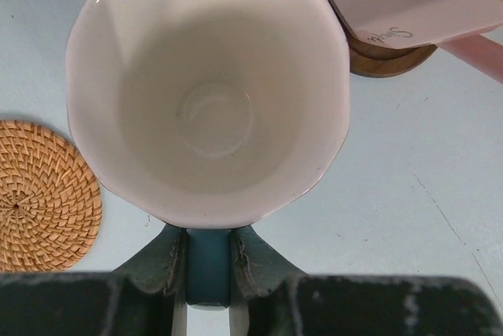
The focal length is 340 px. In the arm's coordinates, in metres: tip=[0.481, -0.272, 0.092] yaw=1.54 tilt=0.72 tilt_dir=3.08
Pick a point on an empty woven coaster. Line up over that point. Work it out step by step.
Empty woven coaster: pixel (17, 196)
Spot straight below the gripper: (211, 183)
Offset right in the image ≈ -0.128 m
Offset up in the image ≈ -0.007 m
Image right, in the arm's axes = (cos(yaw), sin(yaw)) = (cos(1.54), sin(1.54)) = (0.031, 1.000)
Image up, in the arm's axes = (-sin(yaw), cos(yaw)) = (-1.000, 0.031)
Move = offset right × image right + offset up × image up = -0.128 × (0.031, 1.000) + (-0.007) × (-1.000, 0.031) = (0.003, -0.128) m
Goal = tip + move = (0.481, -0.272) + (0.003, -0.128) = (0.484, -0.400) m
Length of the move = √(0.003² + (-0.128)²) = 0.128 m
Already lined up (within 0.02 m)? 0.128 ≥ 0.02, so no
